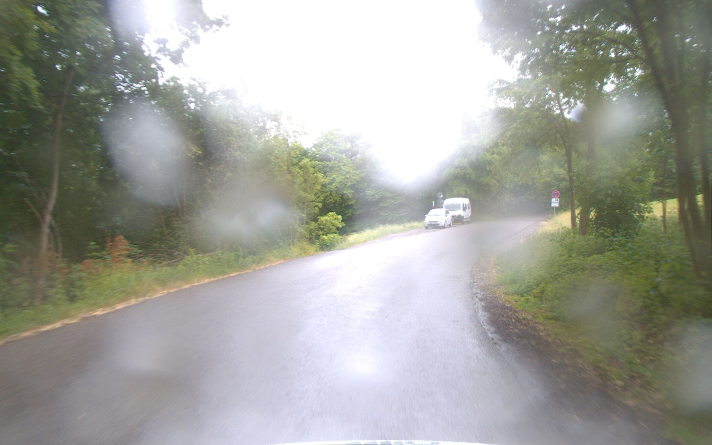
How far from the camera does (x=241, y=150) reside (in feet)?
87.5

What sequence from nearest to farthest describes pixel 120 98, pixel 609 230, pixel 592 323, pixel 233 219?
pixel 592 323
pixel 609 230
pixel 120 98
pixel 233 219

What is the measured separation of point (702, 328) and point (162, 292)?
29.4 ft

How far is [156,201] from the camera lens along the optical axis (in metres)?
25.2

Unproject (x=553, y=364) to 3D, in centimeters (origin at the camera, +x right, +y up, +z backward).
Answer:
(211, -153, -660)

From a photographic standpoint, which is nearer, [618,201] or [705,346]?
[705,346]

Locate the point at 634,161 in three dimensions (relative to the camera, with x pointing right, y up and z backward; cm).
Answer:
(653, 130, -1435)

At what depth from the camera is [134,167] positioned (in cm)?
2548

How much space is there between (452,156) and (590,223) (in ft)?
206

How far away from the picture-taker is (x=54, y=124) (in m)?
19.4

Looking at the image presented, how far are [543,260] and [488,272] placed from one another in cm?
261

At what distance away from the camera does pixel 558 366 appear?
256 inches

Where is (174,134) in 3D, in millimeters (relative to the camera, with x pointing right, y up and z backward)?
(-7477, 3206, -23937)

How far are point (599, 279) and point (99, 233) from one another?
75.7 feet

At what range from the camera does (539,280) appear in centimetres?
1284

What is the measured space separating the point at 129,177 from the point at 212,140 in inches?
147

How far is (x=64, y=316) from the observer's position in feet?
28.5

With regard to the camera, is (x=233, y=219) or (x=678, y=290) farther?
(x=233, y=219)

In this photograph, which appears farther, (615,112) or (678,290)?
(615,112)

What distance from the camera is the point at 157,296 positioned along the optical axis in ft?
35.9

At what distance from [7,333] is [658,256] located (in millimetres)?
10768

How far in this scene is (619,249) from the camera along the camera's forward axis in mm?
12352

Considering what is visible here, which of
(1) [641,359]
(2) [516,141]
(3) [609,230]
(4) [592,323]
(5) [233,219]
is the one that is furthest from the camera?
(5) [233,219]
